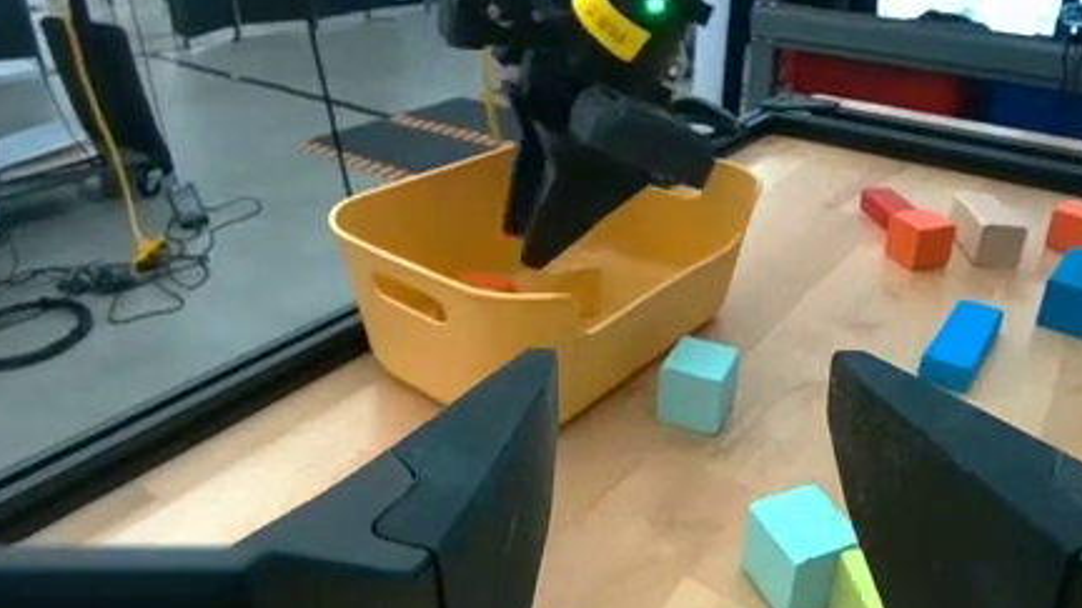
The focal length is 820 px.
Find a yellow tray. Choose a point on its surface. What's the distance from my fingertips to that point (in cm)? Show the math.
Where the fingertips would meet: pixel (693, 401), depth ≈ 11.0 cm
Yellow tray: pixel (419, 211), depth ≈ 42.5 cm
Forward = object depth - fingertip depth = 42.5 - 11.0 = 31.5 cm
Right of the fingertips ≈ -11.4 cm
Down from the fingertips ≈ -4.4 cm
Total distance = √(forward² + right² + down²) = √(31.5² + (-11.4)² + (-4.4)²) = 33.8 cm
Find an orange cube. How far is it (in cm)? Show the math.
Position in the image: (920, 241)
Opposite edges: (887, 240), (953, 240)
Apparent size = 953 - 887 = 66 px
Physical size ≈ 4.1 cm
Distance = focal length · physical size / apparent size = 820 · 4.1 / 66 = 50.9 cm
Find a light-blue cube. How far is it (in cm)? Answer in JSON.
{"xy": [797, 526], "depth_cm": 27.5}
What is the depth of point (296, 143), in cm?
354.0
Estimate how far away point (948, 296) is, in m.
0.497
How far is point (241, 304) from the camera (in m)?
2.276
